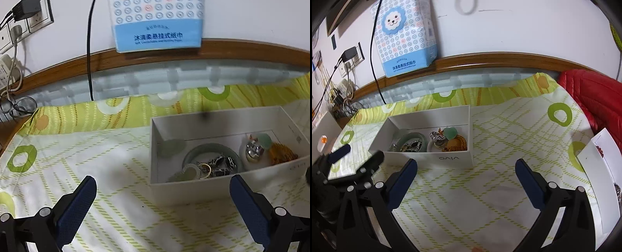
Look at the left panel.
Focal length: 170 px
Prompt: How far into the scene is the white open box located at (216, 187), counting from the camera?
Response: approx. 135 mm

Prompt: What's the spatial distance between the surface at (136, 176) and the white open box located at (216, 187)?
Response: approx. 95 mm

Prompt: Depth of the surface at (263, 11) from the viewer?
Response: approx. 236 mm

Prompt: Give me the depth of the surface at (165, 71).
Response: approx. 360 mm

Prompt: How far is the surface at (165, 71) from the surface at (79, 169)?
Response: approx. 272 mm

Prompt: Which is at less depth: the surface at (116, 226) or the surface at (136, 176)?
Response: the surface at (116, 226)

